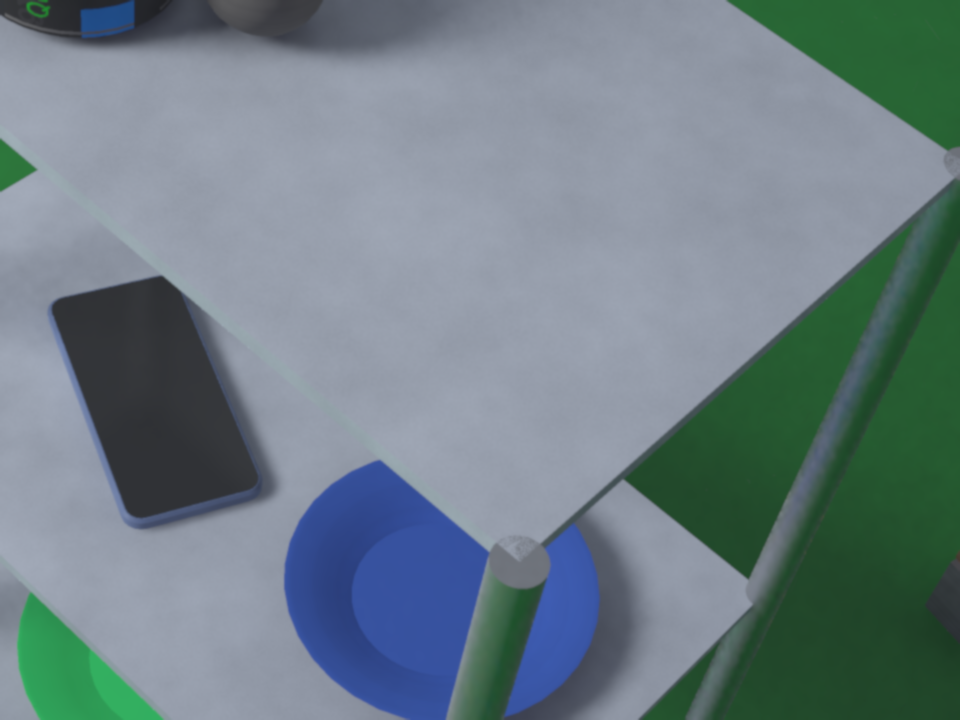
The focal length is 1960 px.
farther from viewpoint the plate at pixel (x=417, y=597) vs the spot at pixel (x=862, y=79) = The spot at pixel (x=862, y=79).
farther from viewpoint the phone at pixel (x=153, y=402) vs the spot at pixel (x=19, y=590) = The spot at pixel (x=19, y=590).
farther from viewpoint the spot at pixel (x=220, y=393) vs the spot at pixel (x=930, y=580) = The spot at pixel (x=930, y=580).
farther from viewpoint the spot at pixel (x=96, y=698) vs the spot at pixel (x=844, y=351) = The spot at pixel (x=844, y=351).
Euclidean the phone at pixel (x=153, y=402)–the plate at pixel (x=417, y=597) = 17 cm.
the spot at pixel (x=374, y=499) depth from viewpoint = 95 cm.
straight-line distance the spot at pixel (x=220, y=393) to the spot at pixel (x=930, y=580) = 60 cm.
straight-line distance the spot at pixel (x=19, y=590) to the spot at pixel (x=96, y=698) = 10 cm.
